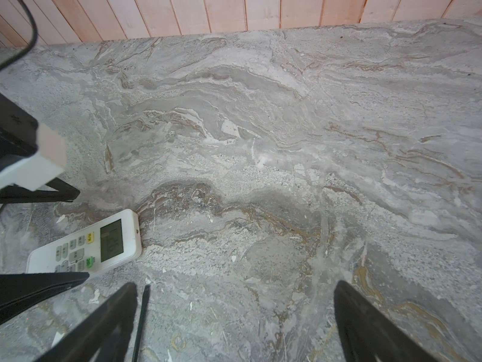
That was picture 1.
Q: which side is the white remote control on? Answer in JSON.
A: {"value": "left"}
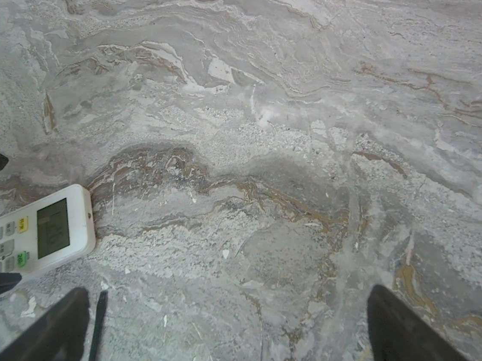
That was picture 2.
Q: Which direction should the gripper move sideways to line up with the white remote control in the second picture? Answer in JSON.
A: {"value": "left"}
